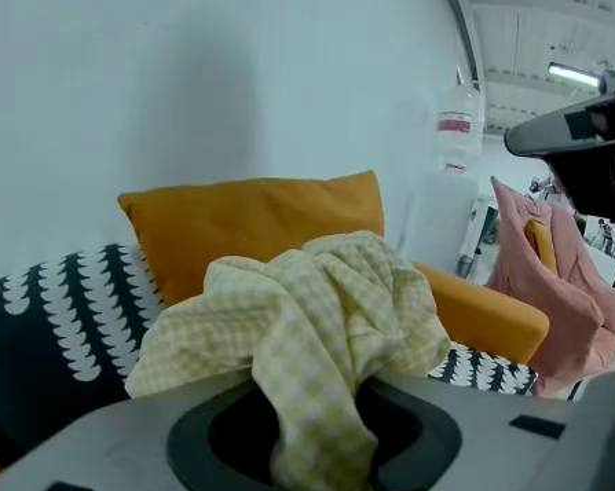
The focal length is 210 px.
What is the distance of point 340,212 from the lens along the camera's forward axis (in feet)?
1.236

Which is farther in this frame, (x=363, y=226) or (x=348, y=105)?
(x=348, y=105)

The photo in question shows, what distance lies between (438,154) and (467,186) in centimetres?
22.6

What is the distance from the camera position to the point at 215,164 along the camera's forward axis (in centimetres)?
35.3

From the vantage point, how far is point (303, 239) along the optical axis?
322 mm

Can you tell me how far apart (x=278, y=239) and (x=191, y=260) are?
0.399ft

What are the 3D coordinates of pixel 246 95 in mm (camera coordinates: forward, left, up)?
(351, 115, 293)

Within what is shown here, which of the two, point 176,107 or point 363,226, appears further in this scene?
point 363,226

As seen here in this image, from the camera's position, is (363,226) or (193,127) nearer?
(193,127)

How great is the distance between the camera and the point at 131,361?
0.767 feet

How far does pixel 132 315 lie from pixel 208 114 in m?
0.355

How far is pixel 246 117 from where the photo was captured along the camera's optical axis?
1.204 ft

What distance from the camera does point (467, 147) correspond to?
82.6 centimetres

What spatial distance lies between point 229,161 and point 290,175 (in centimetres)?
15.8

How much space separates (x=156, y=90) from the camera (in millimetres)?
242

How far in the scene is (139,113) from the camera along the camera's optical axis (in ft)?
0.780

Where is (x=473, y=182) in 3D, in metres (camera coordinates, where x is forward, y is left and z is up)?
(0.789, -0.756, 0.300)
